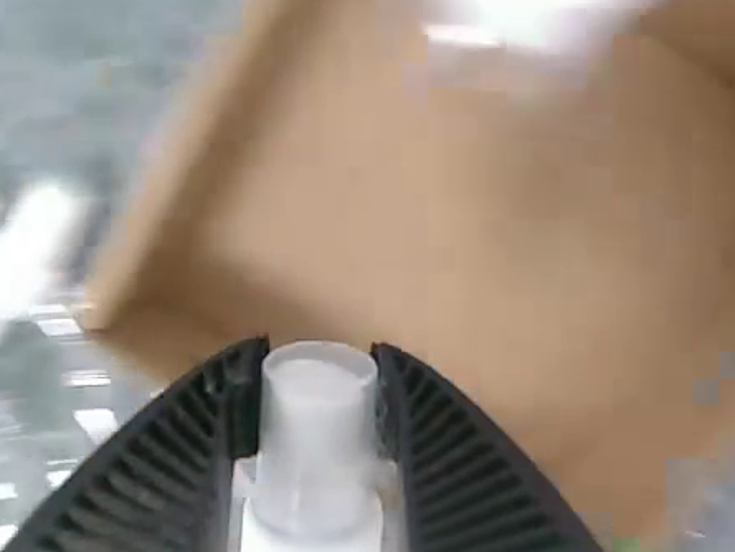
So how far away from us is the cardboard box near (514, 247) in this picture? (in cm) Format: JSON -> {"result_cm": 23}
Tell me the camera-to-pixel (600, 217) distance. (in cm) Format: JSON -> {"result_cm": 23}
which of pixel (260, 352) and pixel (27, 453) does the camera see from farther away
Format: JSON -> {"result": "pixel (27, 453)"}
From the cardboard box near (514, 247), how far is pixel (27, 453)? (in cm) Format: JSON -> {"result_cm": 17}
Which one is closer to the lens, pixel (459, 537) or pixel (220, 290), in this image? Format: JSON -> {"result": "pixel (459, 537)"}
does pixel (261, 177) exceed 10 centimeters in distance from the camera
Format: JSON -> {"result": true}
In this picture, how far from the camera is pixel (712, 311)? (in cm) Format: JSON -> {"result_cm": 23}
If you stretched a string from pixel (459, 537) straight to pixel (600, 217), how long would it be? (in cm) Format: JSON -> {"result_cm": 16}
